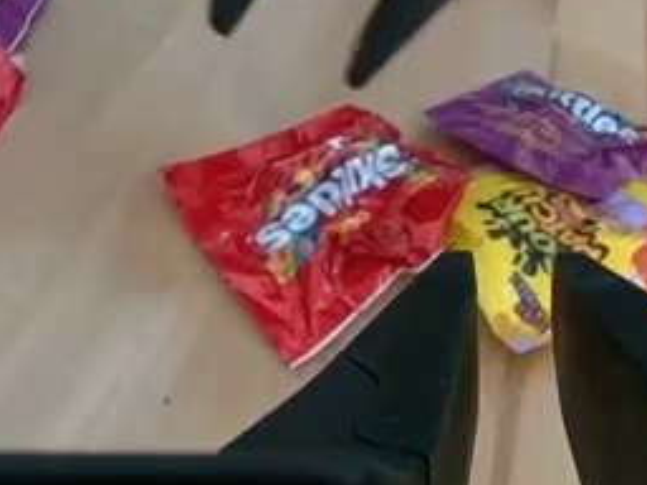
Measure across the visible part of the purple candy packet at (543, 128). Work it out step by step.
True span: about 7.2 cm
Opposite edges: (464, 93), (644, 174)
Span in pixels = sqrt((644 - 464)^2 + (174 - 93)^2) = 197 px
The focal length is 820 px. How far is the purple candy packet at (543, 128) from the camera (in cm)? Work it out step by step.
Depth = focal length * true span / span in pixels = 820 * 7.2 / 197 = 30.0 cm
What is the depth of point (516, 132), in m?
0.286
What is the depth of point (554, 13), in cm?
39.3
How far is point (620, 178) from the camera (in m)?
0.283
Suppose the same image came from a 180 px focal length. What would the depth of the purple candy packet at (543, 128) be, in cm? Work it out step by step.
Depth = focal length * true span / span in pixels = 180 * 7.2 / 197 = 6.6 cm
